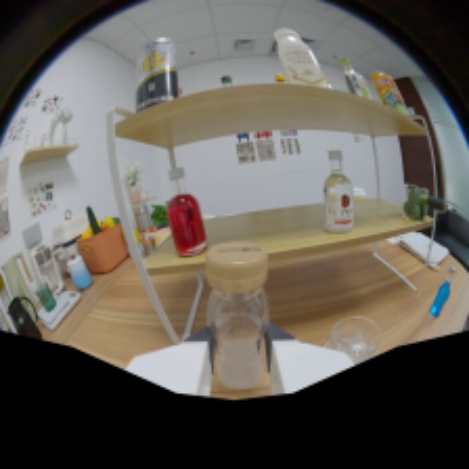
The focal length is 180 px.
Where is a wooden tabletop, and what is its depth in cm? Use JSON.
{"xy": [315, 298], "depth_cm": 31.6}
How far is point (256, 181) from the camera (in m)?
1.928
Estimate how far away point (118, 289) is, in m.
0.442
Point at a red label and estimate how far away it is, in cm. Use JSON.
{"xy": [338, 197], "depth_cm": 17.9}
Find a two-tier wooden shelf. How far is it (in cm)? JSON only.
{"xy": [273, 105], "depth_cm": 16.8}
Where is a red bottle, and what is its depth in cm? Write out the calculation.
Position in the image: (187, 225)
Edge pixels: (167, 216), (198, 209)
Span in the image = sqrt((198 - 167)^2 + (216 - 209)^2) = 32 px
True span: about 3.5 cm
Distance = focal length * true span / span in the image = 180 * 3.5 / 32 = 19.7 cm
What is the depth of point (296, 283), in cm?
37.5
